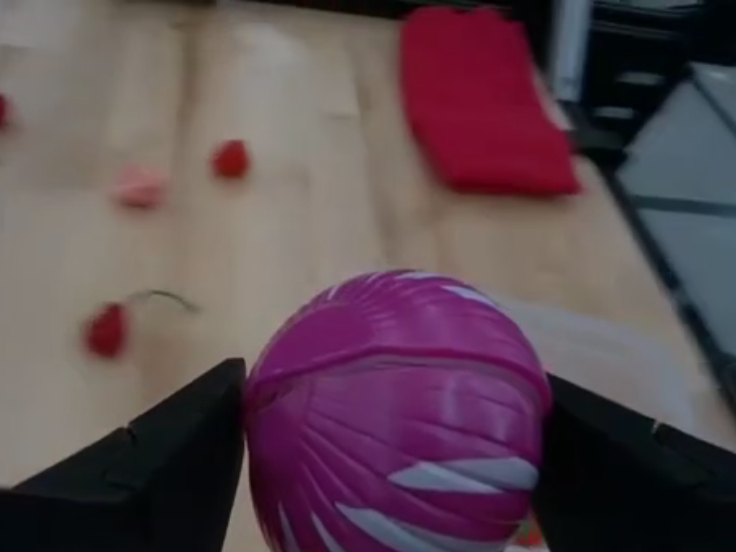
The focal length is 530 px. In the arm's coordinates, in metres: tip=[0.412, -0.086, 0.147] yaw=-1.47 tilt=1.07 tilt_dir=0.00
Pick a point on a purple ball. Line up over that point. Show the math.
Purple ball: at (395, 428)
Spot straight below the gripper: (373, 387)
Gap right in the image ≈ -0.004 m
Gap up in the image ≈ -0.023 m
Image right, in the arm's axes = (cos(yaw), sin(yaw)) = (cos(-1.47), sin(-1.47)) = (0.101, -0.995)
Image up, in the arm's axes = (-sin(yaw), cos(yaw)) = (0.995, 0.101)
Move = gap right × image right + gap up × image up = -0.004 × (0.101, -0.995) + (-0.023) × (0.995, 0.101) = (-0.023, 0.002) m
New position = tip + move = (0.412, -0.086) + (-0.023, 0.002) = (0.389, -0.084) m
Length of the move = √((-0.023)² + 0.002²) = 0.023 m
Lined up before moving (within 0.02 m)? 0.023 ≥ 0.02, so no
